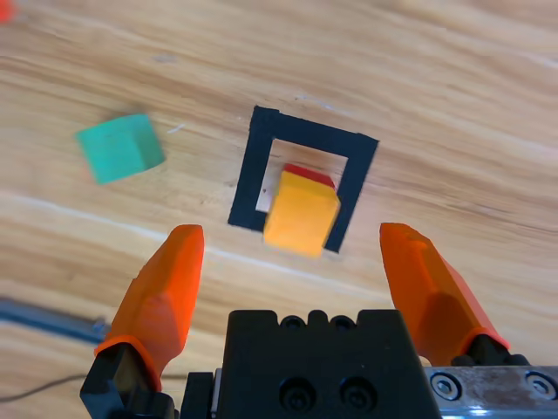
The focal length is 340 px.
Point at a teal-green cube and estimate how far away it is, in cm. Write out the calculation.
Pixel: (120, 147)
Edges: (88, 160), (155, 135)
Size in the image = √((155 − 88)² + (160 − 135)²) = 72 px
True size ≈ 5.3 cm
Depth = focal length × true size ÷ size in the image = 340 × 5.3 ÷ 72 = 25.0 cm
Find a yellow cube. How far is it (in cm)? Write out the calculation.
Pixel: (305, 207)
Edges: (272, 206), (332, 226)
Size in the image = √((332 − 272)² + (226 − 206)²) = 63 px
True size ≈ 3.9 cm
Depth = focal length × true size ÷ size in the image = 340 × 3.9 ÷ 63 = 21.0 cm
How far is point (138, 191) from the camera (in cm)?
29.7
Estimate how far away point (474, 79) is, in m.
0.25
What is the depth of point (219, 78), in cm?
26.4
